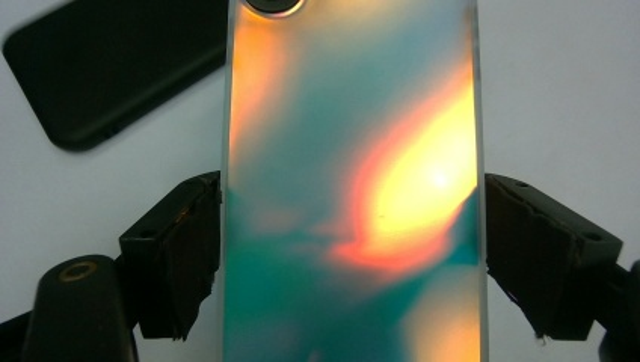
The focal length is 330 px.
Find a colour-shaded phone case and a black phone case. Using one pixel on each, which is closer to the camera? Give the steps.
Colour-shaded phone case: pixel (353, 279), depth ≈ 8.1 cm
Black phone case: pixel (107, 56), depth ≈ 15.5 cm
Comparison: 8.1 < 15.5
Closer to the camera: colour-shaded phone case
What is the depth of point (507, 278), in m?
0.081
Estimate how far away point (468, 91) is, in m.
0.085
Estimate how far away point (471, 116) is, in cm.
8.4
